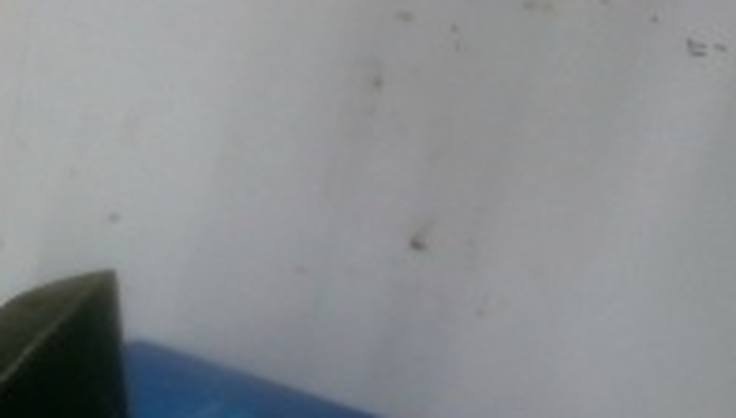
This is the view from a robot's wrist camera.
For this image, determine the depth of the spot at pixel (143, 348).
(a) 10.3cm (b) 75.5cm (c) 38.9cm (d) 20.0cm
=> c
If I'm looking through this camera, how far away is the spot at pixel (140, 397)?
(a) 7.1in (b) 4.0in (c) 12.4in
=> c
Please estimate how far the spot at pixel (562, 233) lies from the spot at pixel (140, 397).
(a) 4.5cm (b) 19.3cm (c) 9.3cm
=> b
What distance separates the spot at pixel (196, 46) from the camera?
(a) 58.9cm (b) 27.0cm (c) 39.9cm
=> c
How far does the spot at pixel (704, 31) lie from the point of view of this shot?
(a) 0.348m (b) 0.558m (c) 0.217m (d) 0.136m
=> a
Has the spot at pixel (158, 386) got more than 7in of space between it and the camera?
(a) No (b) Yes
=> b
